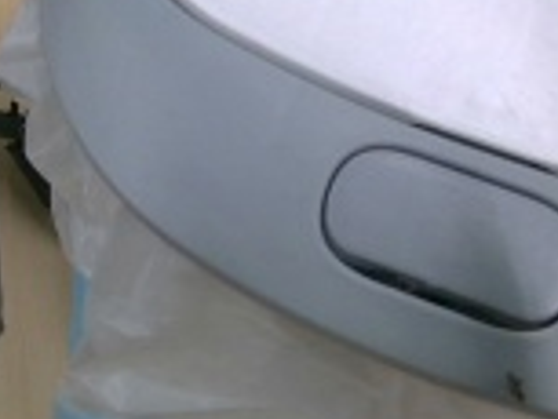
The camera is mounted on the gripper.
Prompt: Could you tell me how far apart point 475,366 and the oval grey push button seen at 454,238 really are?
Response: I get 0.02m.

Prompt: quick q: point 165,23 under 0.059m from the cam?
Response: no

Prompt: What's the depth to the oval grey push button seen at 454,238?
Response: 0.13m.

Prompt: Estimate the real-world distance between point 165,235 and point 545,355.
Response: Estimated: 0.06m.

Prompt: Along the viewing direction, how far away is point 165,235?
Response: 0.13m or so.

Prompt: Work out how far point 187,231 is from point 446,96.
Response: That's roughly 0.05m.

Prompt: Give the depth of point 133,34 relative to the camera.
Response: Its depth is about 0.14m.

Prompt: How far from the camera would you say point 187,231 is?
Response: About 0.13m from the camera.

